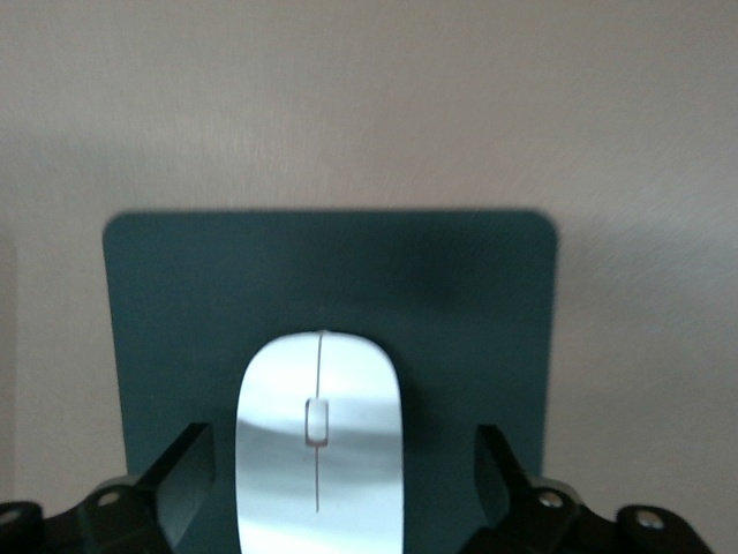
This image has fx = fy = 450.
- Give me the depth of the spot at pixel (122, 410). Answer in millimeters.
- About 170 mm
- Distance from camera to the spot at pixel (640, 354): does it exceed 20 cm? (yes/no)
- No
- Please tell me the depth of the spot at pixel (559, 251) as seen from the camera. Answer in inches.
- About 6.2 in
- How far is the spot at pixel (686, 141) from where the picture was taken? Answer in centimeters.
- About 15.1 cm
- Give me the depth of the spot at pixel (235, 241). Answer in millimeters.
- About 159 mm
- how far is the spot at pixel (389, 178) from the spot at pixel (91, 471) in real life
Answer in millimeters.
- About 163 mm
